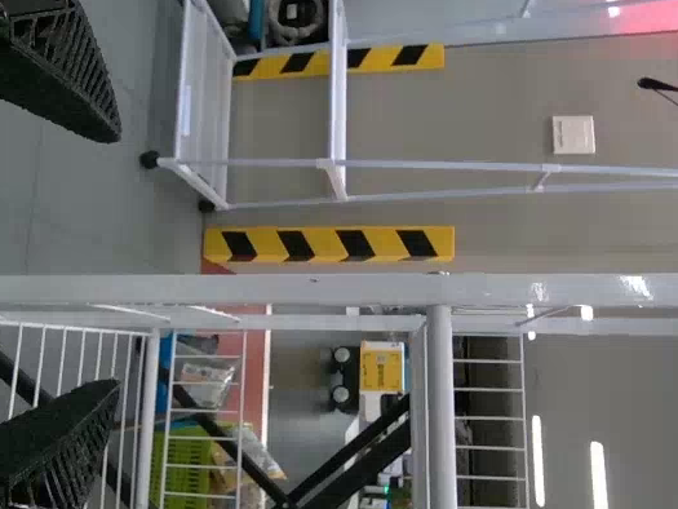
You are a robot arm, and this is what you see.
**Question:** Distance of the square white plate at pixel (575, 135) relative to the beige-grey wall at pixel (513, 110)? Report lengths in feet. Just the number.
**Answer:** 0.6

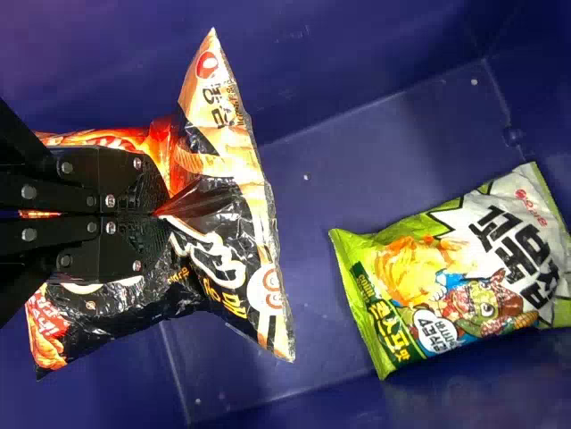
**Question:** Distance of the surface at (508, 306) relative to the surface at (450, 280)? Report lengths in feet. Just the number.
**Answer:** 0.1

